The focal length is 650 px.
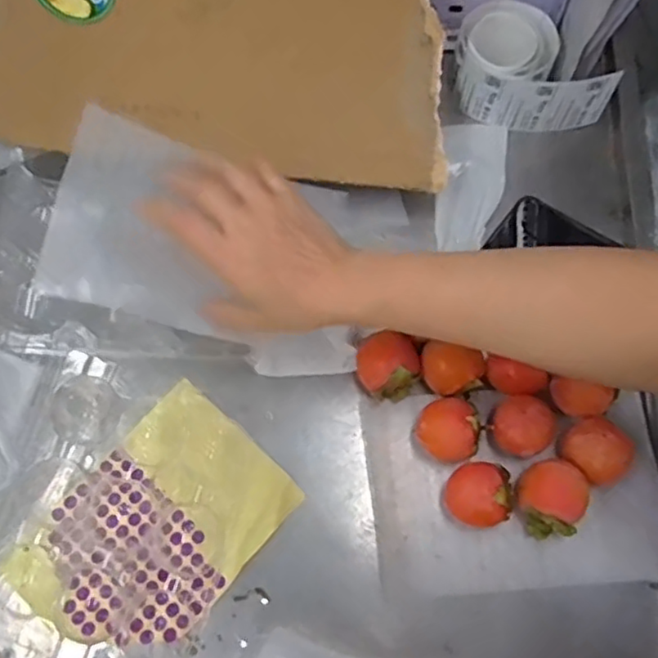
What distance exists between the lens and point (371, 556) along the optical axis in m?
0.461

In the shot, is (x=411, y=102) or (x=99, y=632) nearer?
(x=99, y=632)

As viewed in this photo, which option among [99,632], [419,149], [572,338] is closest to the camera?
[572,338]

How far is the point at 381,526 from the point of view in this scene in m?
0.469

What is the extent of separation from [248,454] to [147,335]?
0.115 metres

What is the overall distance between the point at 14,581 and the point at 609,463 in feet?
1.376

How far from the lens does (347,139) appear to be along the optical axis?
0.533 m

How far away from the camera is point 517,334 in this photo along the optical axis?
0.363 metres

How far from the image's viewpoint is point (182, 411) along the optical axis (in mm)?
464

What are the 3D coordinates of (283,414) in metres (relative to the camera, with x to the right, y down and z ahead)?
(-0.035, 0.066, 0.496)

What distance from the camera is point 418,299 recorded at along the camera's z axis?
384mm

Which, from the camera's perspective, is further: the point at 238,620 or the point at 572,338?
the point at 238,620

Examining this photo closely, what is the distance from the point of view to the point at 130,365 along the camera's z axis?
488 mm

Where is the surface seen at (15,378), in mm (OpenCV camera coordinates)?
(-227, 36, 467)

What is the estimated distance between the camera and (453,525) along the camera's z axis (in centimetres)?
46.9

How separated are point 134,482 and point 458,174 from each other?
1.190 ft

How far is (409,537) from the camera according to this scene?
18.38 inches

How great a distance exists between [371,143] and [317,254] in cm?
16.5

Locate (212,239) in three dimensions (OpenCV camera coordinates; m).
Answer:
(-0.073, -0.056, 0.412)

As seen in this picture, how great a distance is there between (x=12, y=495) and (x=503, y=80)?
19.29 inches

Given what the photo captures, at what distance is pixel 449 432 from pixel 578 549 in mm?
126

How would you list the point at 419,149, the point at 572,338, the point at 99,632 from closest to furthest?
the point at 572,338, the point at 99,632, the point at 419,149

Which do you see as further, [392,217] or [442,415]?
[392,217]
